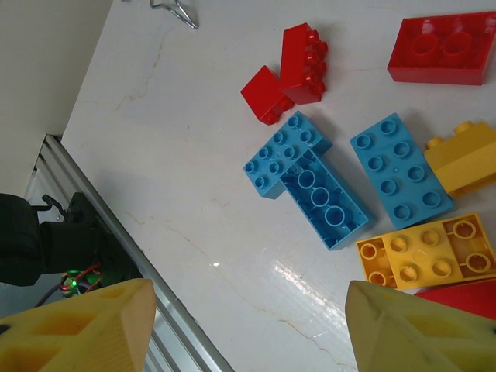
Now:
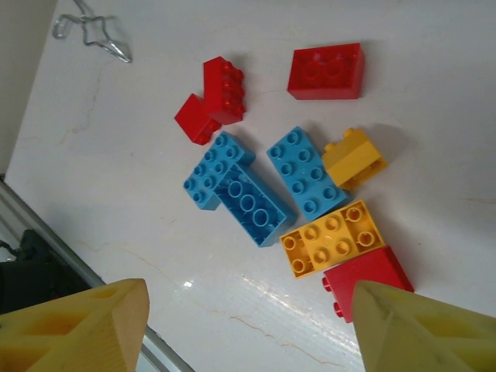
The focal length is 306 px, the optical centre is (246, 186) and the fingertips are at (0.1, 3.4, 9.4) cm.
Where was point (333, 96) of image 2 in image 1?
[447, 80]
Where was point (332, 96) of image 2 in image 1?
[446, 80]
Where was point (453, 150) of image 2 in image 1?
out of view
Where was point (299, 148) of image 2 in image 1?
[396, 140]
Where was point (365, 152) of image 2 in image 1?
[491, 154]
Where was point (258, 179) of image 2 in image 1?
[334, 171]
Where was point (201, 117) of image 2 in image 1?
[273, 93]
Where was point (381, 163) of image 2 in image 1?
out of view
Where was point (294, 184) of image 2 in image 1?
[384, 182]
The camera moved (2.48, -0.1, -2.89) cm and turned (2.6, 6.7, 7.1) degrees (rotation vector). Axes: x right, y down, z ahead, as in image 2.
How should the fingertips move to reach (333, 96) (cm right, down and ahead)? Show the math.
In image 1: (447, 80)
Lens distortion: small
Corrected for the turn = (447, 80) rotated by (-2.6, -6.7, -7.1) degrees = (384, 81)
Disparity in x = 384 − 333 = 51 px
Pixels from centre = 384 − 246 = 138 px
Depth = (focal length × move right − pixels from centre × move ahead) / disparity = (306 × 2.48 − 138 × (-2.89)) / 51 = (758.88 − (-398.82)) / 51 = 1157.7 / 51 = 22.7 cm
Right of the camera = (x − centre x) × depth / focal length = (333 − 246) × 22.7 / 306 = 6.5 cm
Down from the camera = (y − centre y) × depth / focal length = (96 − 186) × 22.7 / 306 = -6.7 cm
Offset = (right, down, depth) − fingertips = (6.5, -6.7, 22.7) − (0.1, 3.4, 9.4) = (6.4, -10.1, 13.3) cm
Would the fingertips close on that exact spot? no
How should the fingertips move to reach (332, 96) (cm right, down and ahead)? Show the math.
In image 1: (446, 80)
Lens distortion: small
Corrected for the turn = (446, 80) rotated by (-2.6, -6.7, -7.1) degrees = (384, 82)
Disparity in x = 384 − 332 = 52 px
Pixels from centre = 384 − 246 = 138 px
Depth = (focal length × move right − pixels from centre × move ahead) / disparity = (306 × 2.48 − 138 × (-2.89)) / 52 = (758.88 − (-398.82)) / 52 = 1157.7 / 52 = 22.3 cm
Right of the camera = (x − centre x) × depth / focal length = (332 − 246) × 22.3 / 306 = 6.3 cm
Down from the camera = (y − centre y) × depth / focal length = (96 − 186) × 22.3 / 306 = -6.6 cm
Offset = (right, down, depth) − fingertips = (6.3, -6.6, 22.3) − (0.1, 3.4, 9.4) = (6.2, -10.0, 12.9) cm
Would the fingertips close on that exact spot? no
